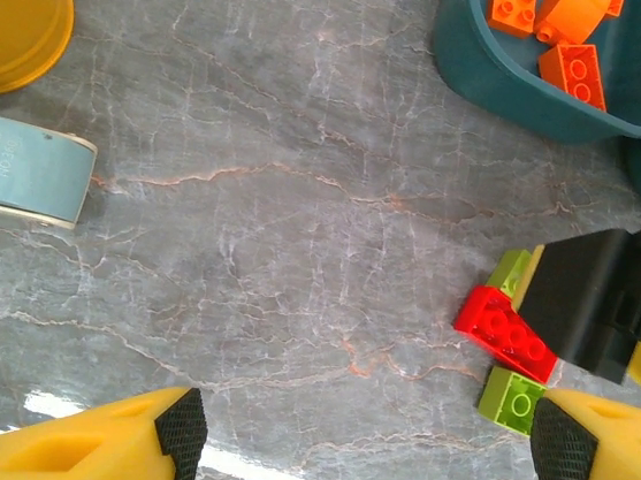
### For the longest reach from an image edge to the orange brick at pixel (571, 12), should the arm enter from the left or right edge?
Left.

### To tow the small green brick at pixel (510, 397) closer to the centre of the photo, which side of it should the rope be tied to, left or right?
Left.

